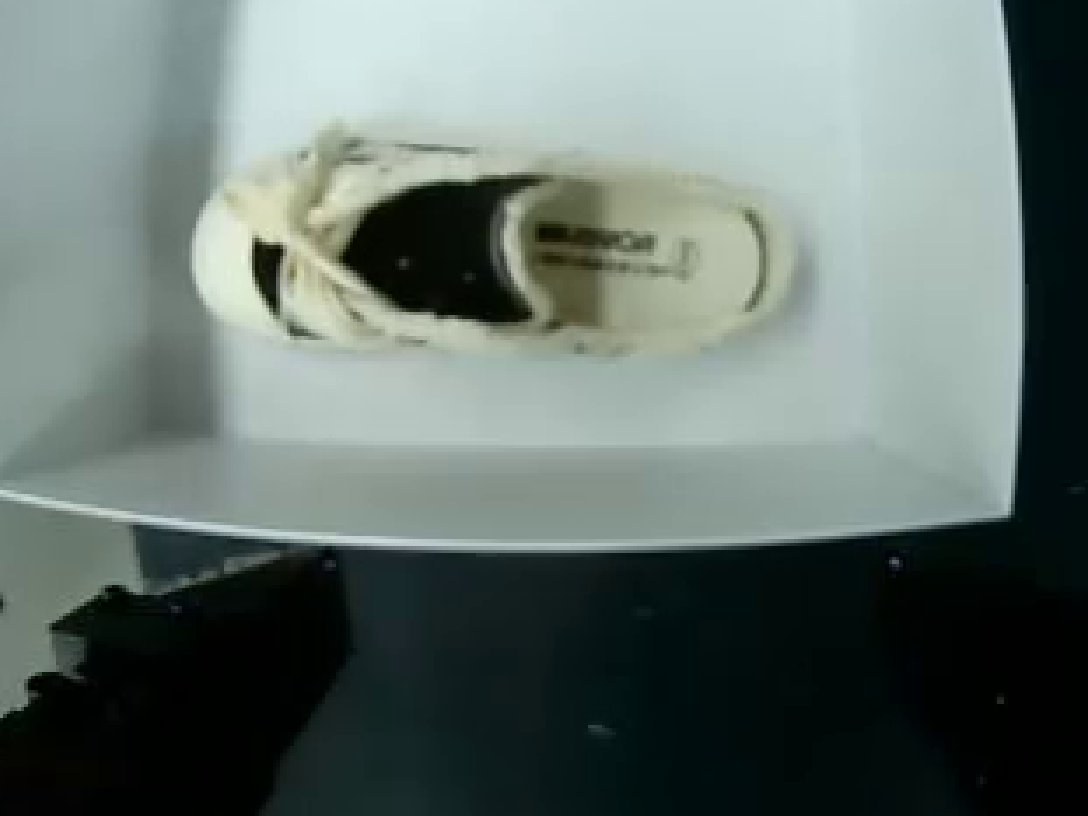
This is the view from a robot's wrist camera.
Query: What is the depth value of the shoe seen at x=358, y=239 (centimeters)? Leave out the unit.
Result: 28.0
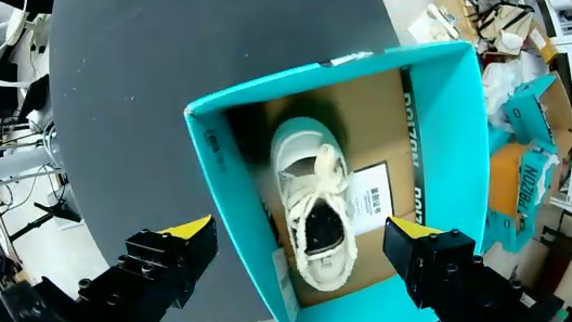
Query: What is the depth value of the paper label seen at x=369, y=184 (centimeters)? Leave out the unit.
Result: 35.1
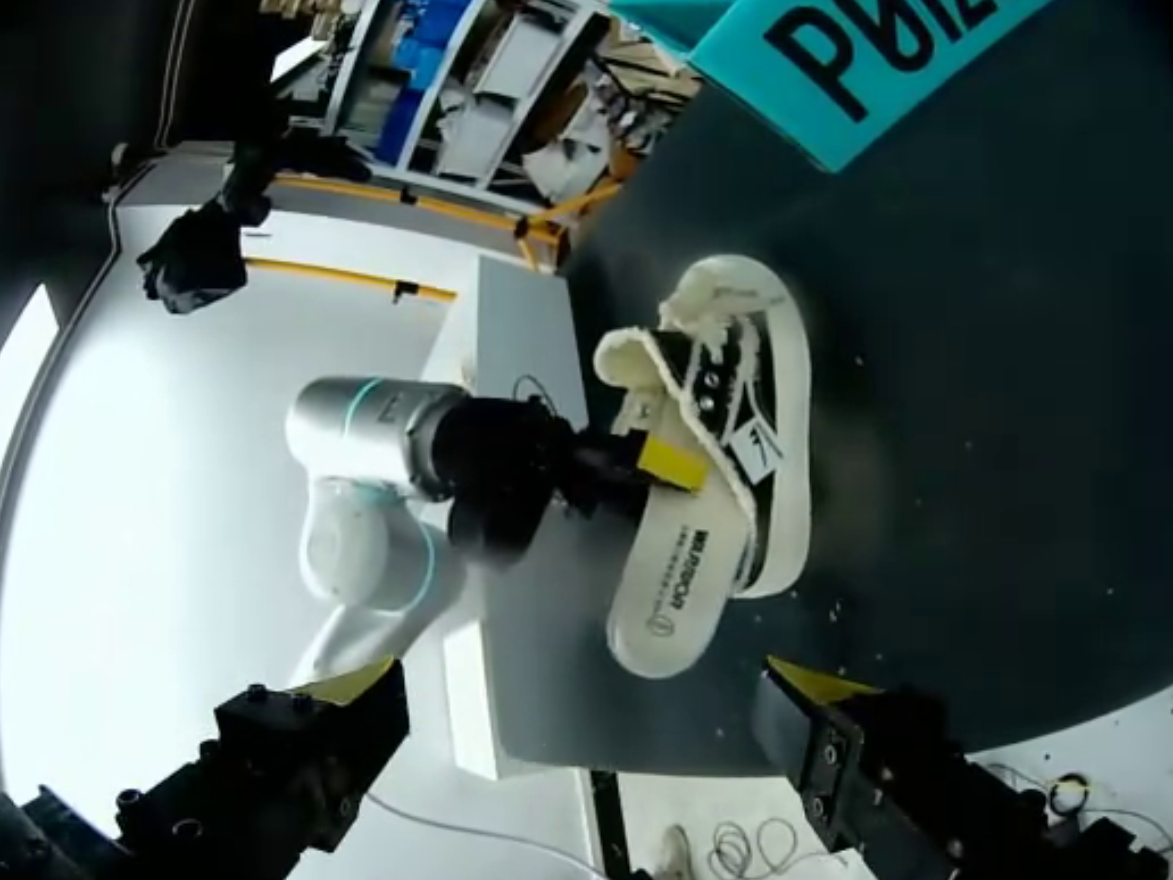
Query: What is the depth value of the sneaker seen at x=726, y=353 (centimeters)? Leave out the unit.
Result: 28.7
